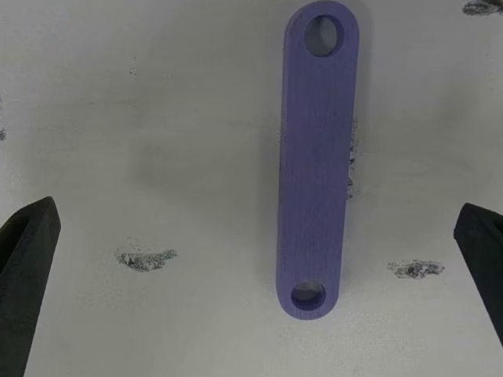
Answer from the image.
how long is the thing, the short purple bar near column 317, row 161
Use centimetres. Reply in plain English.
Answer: A ruler laid along the short purple bar near column 317, row 161 would read about 8.8 cm.
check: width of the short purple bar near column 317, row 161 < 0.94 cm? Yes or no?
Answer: No
